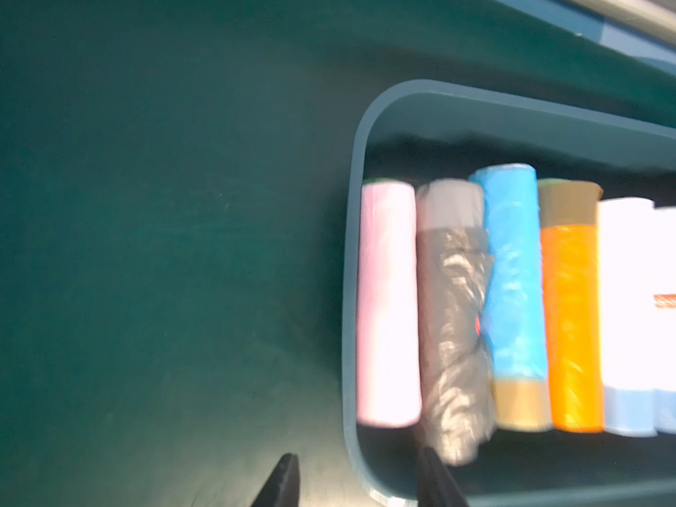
(1) Ignore everything else; how wide is the pink roll? Tell me briefly.
Solution: About 3.5cm, judging by the image.
